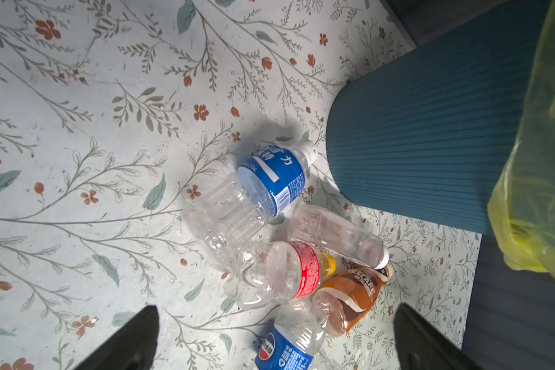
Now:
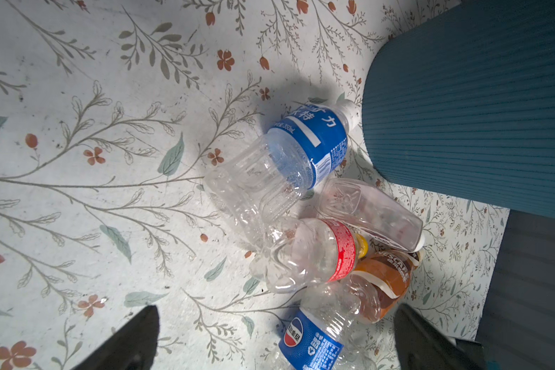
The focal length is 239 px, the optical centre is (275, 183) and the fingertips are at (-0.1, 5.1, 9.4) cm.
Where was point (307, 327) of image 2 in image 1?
[279, 341]
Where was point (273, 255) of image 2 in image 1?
[241, 275]
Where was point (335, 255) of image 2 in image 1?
[299, 273]
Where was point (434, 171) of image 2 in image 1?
[388, 196]
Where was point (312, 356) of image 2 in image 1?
[282, 367]
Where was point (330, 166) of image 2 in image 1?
[290, 196]
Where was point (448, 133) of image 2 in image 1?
[391, 165]
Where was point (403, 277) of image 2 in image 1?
[369, 292]
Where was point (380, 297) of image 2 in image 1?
[345, 311]
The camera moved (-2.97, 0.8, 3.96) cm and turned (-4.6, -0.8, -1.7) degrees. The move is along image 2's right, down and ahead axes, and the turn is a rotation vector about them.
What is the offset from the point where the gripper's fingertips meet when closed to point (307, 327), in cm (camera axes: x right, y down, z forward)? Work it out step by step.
Same point in image 1: (279, 341)
Lens distortion: small
Corrected for the turn = (279, 341) rotated by (4.6, 0.8, 1.7) degrees = (278, 315)
Shift in x = 278 - 307 = -29 px
Pixels from centre = 278 - 275 = 3 px
Depth = (focal length * move right - pixels from centre * move ahead) / shift = (239 * (-2.97) - 3 * 3.96) / (-29) = (-709.83 - 11.88) / (-29) = -721.71 / (-29) = 24.9 cm
Right of the camera: about 3.4 cm
Down from the camera: about 14.1 cm
Offset = (right, down, depth) - fingertips = (3.4, 14.1, 24.9) - (-0.1, 5.1, 9.4) = (3.5, 9.0, 15.5) cm
Is that point where the fingertips would close? no
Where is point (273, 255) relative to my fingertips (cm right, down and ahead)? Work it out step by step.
Same point in image 1: (241, 275)
Lens distortion: small
Corrected for the turn = (241, 275) rotated by (4.6, 0.8, 1.7) degrees = (243, 252)
Shift in x = 243 - 273 = -30 px
Pixels from centre = 243 - 275 = -32 px
Depth = (focal length * move right - pixels from centre * move ahead) / shift = (239 * (-2.97) - (-32) * 3.96) / (-30) = (-709.83 - (-126.72)) / (-30) = -583.11 / (-30) = 19.4 cm
Right of the camera: about -0.1 cm
Down from the camera: about 5.5 cm
Offset = (right, down, depth) - fingertips = (-0.1, 5.5, 19.4) - (-0.1, 5.1, 9.4) = (0.0, 0.4, 10.0) cm
Is that point where the fingertips would close? no
